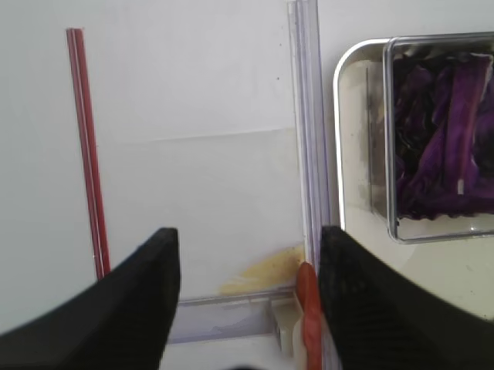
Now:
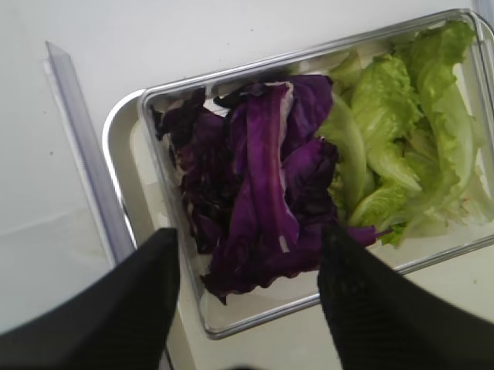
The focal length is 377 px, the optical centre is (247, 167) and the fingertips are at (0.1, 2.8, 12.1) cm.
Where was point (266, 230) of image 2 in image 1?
[447, 173]
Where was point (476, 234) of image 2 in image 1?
out of view
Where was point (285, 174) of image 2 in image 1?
[475, 131]
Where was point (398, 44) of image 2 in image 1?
out of view
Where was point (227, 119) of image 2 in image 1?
[434, 77]
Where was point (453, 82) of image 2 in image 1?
out of view
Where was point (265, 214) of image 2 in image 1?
[452, 159]
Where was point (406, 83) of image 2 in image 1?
out of view
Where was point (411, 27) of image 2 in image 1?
out of view
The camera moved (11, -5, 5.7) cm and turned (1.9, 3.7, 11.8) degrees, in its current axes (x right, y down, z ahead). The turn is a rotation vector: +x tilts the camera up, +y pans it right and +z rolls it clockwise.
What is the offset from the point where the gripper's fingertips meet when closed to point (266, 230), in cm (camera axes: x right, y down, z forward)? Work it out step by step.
In image 1: (447, 173)
Lens distortion: small
With the camera's turn undone = (447, 173) rotated by (-1.9, -3.7, -11.8) degrees = (415, 148)
Shift in x = 415 - 266 = 149 px
Pixels from centre = 415 - 247 = 168 px
Depth = (focal length · move right - pixels from centre · move ahead) / shift = (377 · 11 - 168 · 5.7) / 149 = (4147 - 957.6) / 149 = 3189.4 / 149 = 21.4 cm
Right of the camera = (x - centre x) · depth / focal length = (266 - 247) · 21.4 / 377 = 1.1 cm
Down from the camera = (y - centre y) · depth / focal length = (230 - 167) · 21.4 / 377 = 3.6 cm
From the fingertips = (right, down, depth) - fingertips = (1.1, 3.6, 21.4) - (0.1, 2.8, 12.1) = (1.0, 0.8, 9.3) cm
Between the fingers? no
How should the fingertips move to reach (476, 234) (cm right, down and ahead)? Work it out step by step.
In image 1: out of view, so can't triangulate
Estimated depth ≈ 26.1 cm
Right of the camera ≈ 15.7 cm
Down from the camera ≈ 4.6 cm
From the fingertips = (right, down, depth) - fingertips = (15.7, 4.6, 26.1) - (0.1, 2.8, 12.1) = (15.6, 1.8, 14.0) cm
Between the fingers? no
